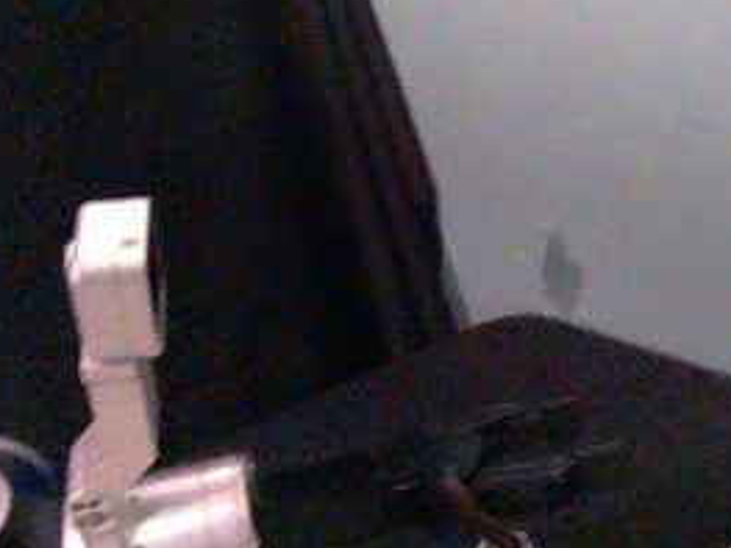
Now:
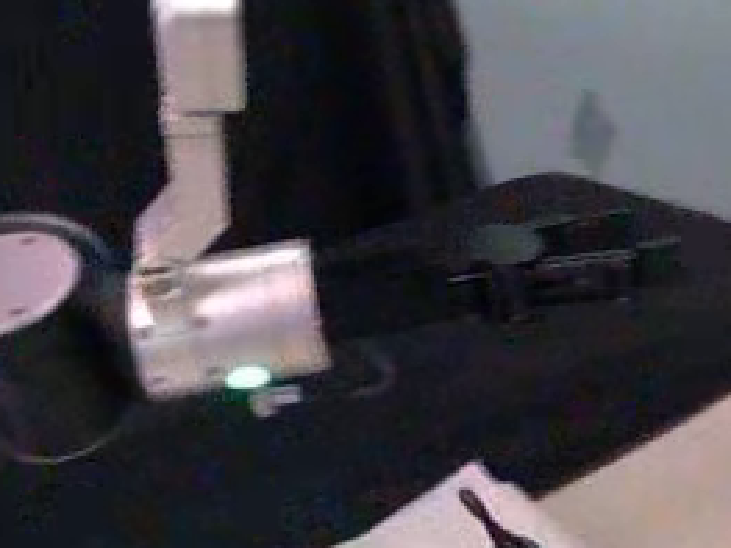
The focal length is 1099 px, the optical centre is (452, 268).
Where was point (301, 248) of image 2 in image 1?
[241, 465]
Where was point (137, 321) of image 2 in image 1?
out of view
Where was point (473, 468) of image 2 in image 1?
out of view
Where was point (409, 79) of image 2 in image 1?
[379, 224]
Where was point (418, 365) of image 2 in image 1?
[385, 541]
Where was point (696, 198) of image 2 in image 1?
[664, 343]
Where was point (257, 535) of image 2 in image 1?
out of view
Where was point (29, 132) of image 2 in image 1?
out of view
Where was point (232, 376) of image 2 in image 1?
out of view
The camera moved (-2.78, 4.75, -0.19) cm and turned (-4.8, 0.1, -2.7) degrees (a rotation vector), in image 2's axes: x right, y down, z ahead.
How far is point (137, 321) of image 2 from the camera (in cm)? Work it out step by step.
In image 1: out of view, so can't triangulate
Depth ≈ 43.2 cm
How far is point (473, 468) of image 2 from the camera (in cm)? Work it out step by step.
In image 1: out of view, so can't triangulate
Depth ≈ 53.1 cm
